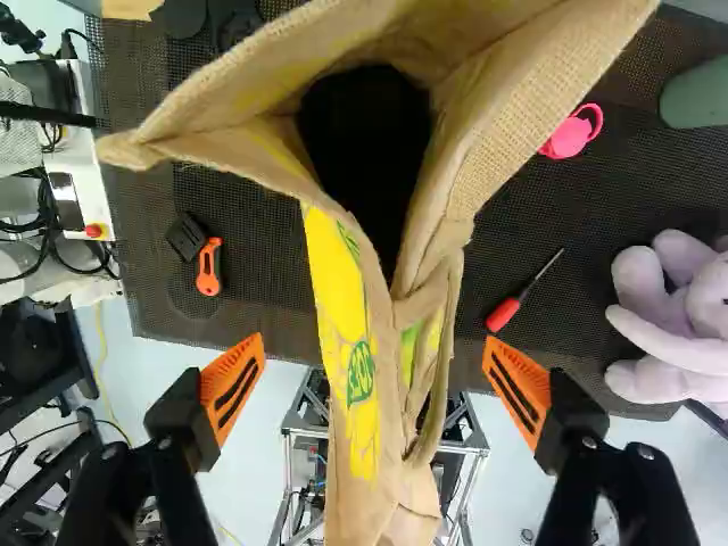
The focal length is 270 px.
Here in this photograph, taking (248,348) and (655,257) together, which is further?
(655,257)

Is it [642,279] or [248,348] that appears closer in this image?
[248,348]

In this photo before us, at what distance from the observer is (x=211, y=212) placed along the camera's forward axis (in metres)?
0.443

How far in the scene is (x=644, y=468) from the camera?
0.304 feet

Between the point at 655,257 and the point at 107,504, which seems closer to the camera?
the point at 107,504

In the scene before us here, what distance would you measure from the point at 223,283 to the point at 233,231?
10.2 cm

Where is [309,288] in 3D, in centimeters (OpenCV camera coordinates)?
(-11.6, 0.8, 48.4)

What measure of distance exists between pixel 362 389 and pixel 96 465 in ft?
0.787

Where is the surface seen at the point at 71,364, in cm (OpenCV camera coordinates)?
(-153.2, 40.6, 131.8)

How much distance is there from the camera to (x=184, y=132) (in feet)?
0.346

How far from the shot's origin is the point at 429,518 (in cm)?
26.8

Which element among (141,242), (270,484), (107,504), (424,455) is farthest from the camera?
(270,484)

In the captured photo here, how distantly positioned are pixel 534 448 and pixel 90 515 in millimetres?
167

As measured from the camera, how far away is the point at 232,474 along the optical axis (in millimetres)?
1649

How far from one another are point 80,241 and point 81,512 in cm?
87.6

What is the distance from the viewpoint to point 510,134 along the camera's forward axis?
11.4cm

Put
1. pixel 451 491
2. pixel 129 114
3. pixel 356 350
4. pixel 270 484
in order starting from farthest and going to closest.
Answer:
pixel 270 484, pixel 451 491, pixel 129 114, pixel 356 350

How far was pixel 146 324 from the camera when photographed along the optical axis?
533mm

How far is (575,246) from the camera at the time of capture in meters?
0.435

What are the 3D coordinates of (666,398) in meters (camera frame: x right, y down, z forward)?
(0.470, 0.186, 0.423)

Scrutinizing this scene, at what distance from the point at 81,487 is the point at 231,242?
1.400ft

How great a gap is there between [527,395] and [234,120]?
0.666ft

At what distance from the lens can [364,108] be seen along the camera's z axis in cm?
35.8
